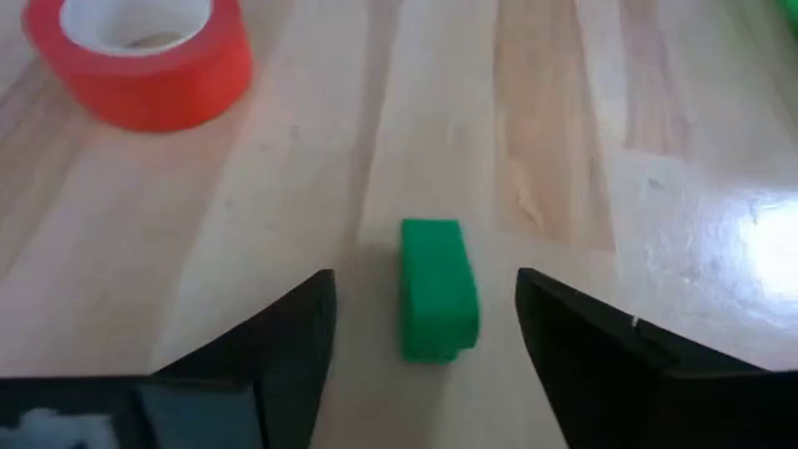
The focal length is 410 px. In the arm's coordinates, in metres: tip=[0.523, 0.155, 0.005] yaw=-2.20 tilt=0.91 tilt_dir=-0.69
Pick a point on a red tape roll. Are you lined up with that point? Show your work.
Red tape roll: at (137, 56)
Where the gripper would land if it went straight down: (434, 293)
Offset right in the picture: about -0.087 m
Offset up in the picture: about 0.060 m
Picture right, in the arm's axes = (cos(yaw), sin(yaw)) = (cos(-2.20), sin(-2.20)) = (-0.589, -0.808)
Picture up, in the arm's axes = (-sin(yaw), cos(yaw)) = (0.808, -0.589)
Move = offset right * picture right + offset up * picture up = -0.087 * (-0.589, -0.808) + 0.060 * (0.808, -0.589) = (0.100, 0.035) m
New position = tip + move = (0.523, 0.155) + (0.100, 0.035) = (0.623, 0.190) m
Distance to move = sqrt(0.100^2 + 0.035^2) = 0.106 m
Lined up (within 0.02 m)? 0.106 >= 0.02, so no
